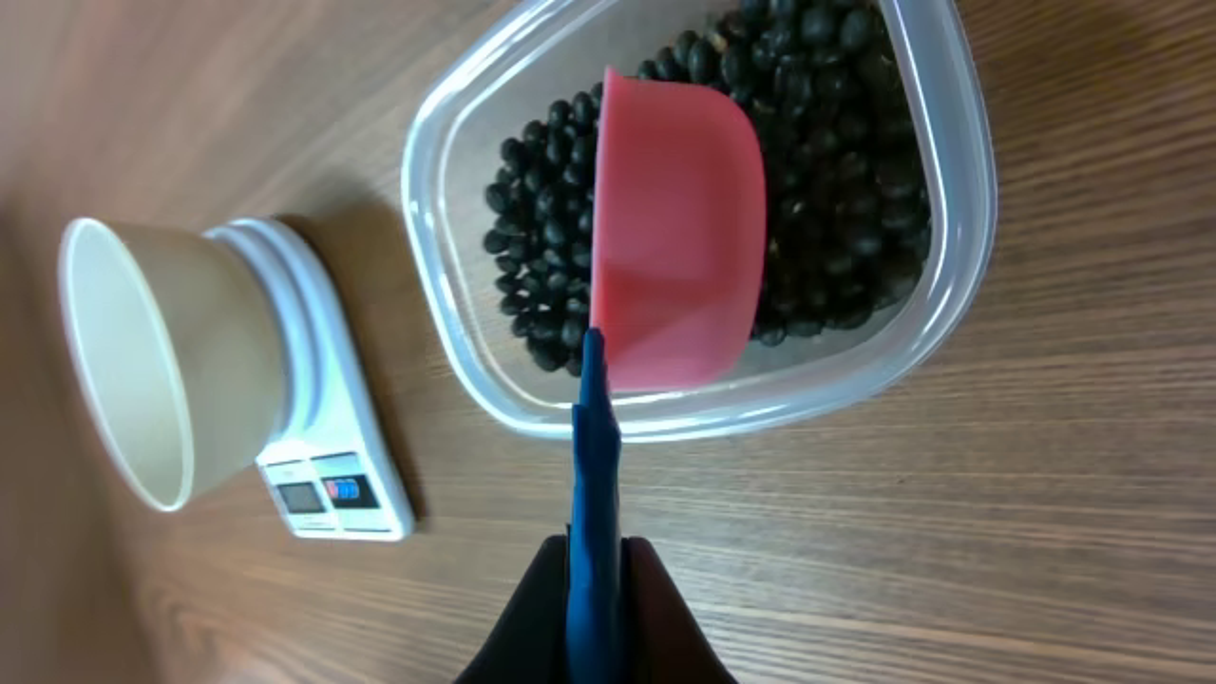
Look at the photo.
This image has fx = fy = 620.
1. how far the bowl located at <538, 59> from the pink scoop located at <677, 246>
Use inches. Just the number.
3.2
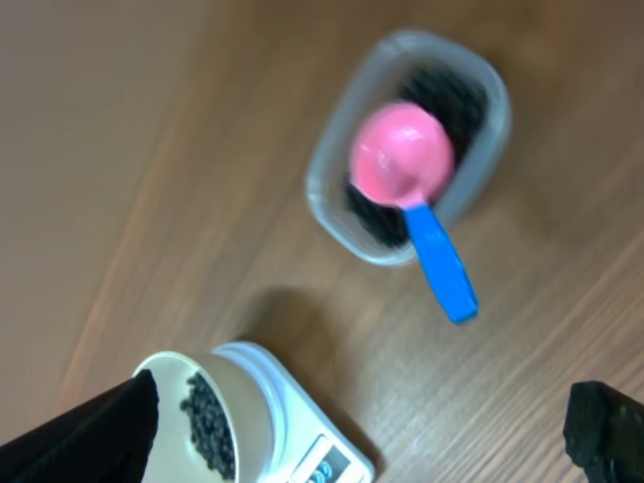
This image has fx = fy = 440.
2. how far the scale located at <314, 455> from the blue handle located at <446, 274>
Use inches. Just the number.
9.8
